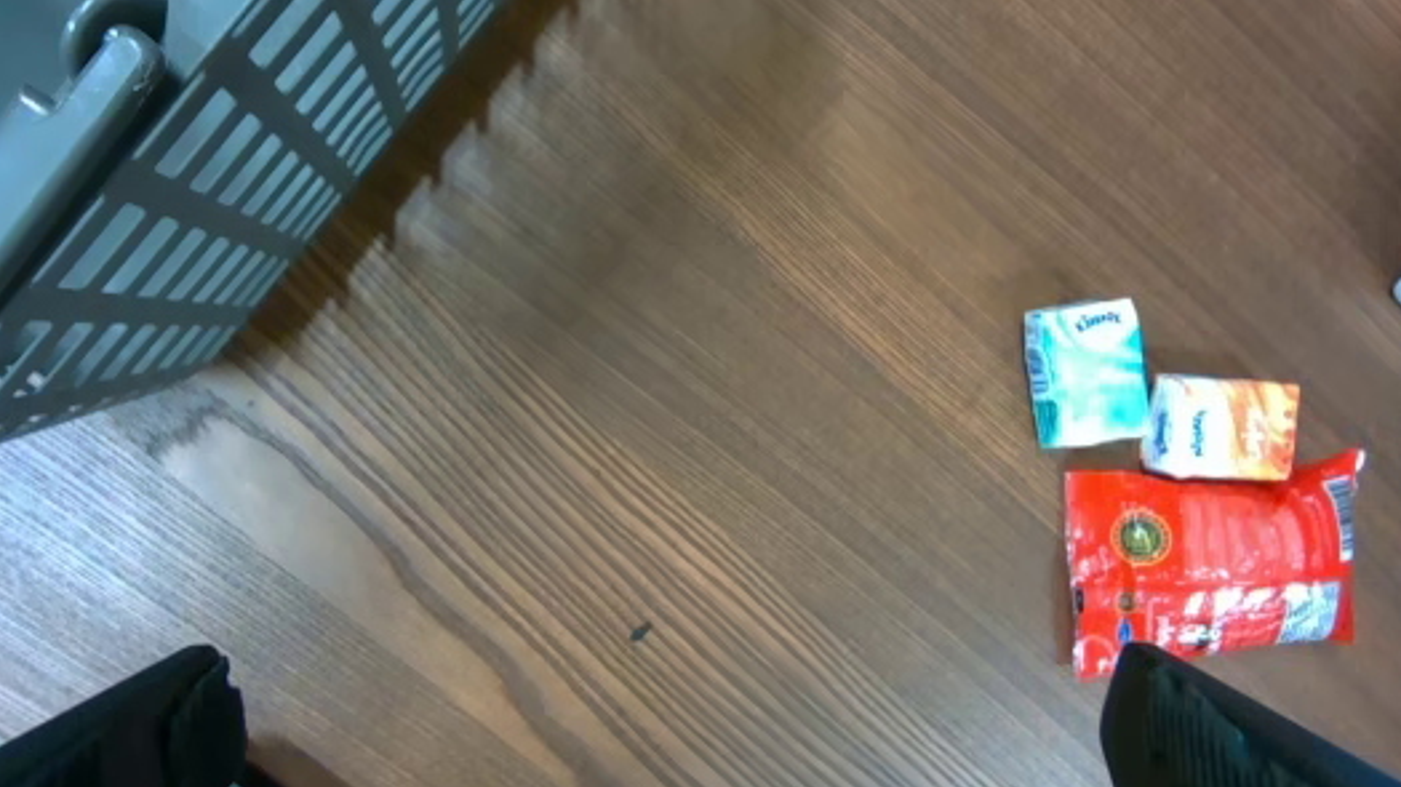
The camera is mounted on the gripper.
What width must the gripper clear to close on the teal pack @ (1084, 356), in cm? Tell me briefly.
roughly 5.5 centimetres

